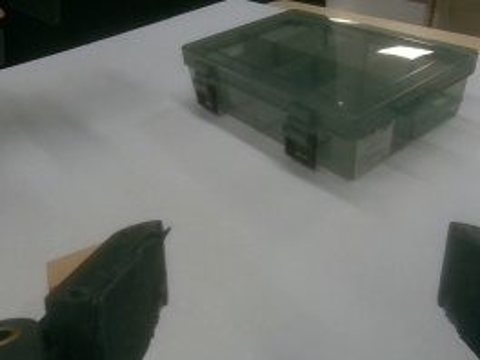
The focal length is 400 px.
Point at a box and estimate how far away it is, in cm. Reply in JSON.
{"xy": [342, 86], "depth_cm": 26.9}
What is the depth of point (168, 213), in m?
0.248
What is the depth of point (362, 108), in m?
0.232
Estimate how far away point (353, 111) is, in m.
0.229
